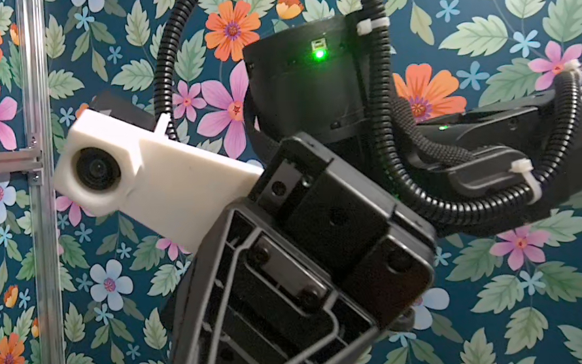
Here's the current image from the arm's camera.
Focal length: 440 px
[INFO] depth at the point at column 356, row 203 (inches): 6.7
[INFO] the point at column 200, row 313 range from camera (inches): 5.3
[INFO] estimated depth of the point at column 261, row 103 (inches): 9.8
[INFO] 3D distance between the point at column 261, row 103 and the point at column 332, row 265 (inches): 4.2
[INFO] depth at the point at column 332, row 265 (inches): 6.8
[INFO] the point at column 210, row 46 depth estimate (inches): 27.9
